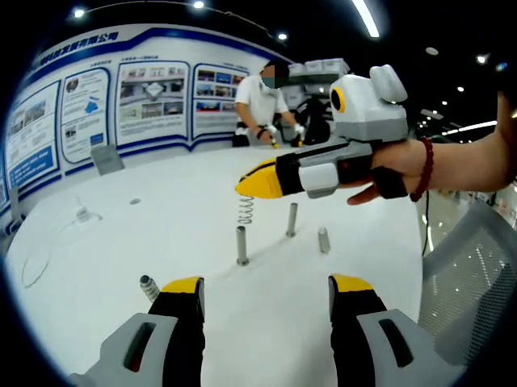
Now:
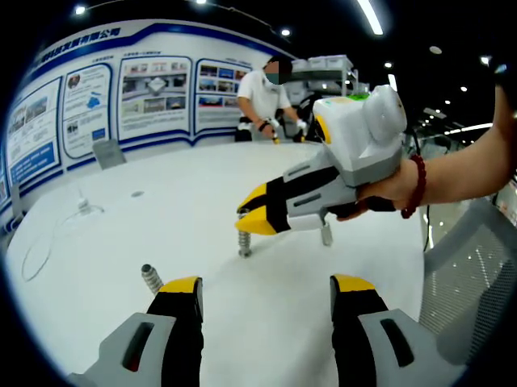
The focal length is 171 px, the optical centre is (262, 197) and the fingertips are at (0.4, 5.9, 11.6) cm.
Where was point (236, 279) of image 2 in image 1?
[234, 285]
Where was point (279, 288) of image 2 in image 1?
[276, 295]
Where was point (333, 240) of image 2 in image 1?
[331, 247]
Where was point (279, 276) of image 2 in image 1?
[277, 283]
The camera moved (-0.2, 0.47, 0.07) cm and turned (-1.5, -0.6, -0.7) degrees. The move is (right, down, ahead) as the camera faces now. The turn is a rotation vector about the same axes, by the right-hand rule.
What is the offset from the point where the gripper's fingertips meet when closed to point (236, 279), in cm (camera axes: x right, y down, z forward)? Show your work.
Match in image 1: (234, 285)
Lens distortion: small
Without the rotation = (234, 285) rotated by (1.5, 0.6, 0.7) degrees = (235, 279)
Disparity in x = 235 - 236 = -1 px, too small to triangulate
Depth by eye ≈ 18.6 cm
Right of the camera ≈ -3.2 cm
Down from the camera ≈ 9.8 cm
Offset = (right, down, depth) - fingertips = (-3.2, 9.8, 18.6) - (0.4, 5.9, 11.6) = (-3.6, 3.9, 7.0) cm
Between the fingers? no
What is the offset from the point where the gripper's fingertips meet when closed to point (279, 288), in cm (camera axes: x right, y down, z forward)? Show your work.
Match in image 1: (276, 295)
Lens distortion: too large to triangulate
Depth by eye ≈ 17.7 cm
Right of the camera ≈ 1.9 cm
Down from the camera ≈ 10.5 cm
Offset = (right, down, depth) - fingertips = (1.9, 10.5, 17.7) - (0.4, 5.9, 11.6) = (1.5, 4.6, 6.1) cm
Between the fingers? no
